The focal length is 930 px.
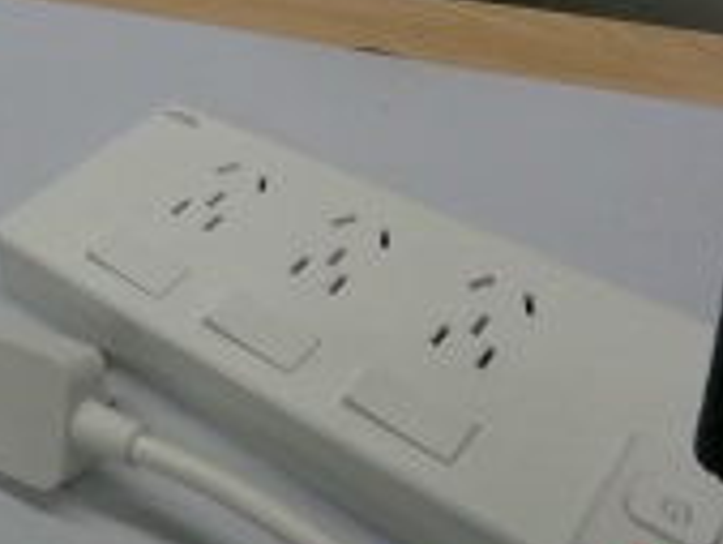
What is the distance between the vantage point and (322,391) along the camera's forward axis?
0.229 meters

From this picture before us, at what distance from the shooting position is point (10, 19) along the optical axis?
1.332 feet

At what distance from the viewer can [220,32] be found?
0.401m

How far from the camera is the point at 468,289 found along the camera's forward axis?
0.843ft

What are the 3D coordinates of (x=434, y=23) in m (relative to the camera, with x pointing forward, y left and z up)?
(0.454, -0.033, 0.119)

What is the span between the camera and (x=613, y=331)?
249 millimetres

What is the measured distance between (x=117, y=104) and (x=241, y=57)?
0.059m

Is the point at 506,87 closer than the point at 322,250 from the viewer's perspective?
No

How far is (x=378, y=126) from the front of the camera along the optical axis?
1.160 feet

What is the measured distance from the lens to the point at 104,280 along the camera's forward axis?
0.251 m

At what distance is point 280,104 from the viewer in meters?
0.363

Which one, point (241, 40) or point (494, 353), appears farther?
point (241, 40)

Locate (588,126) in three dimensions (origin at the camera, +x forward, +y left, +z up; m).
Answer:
(0.358, -0.081, 0.054)

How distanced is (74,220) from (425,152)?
0.439ft

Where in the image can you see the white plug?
(27, 409)

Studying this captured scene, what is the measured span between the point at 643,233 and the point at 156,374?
0.164 m

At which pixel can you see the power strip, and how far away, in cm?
[365, 361], 23.6 cm

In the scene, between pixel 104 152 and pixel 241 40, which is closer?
pixel 104 152

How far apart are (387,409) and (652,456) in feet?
0.192
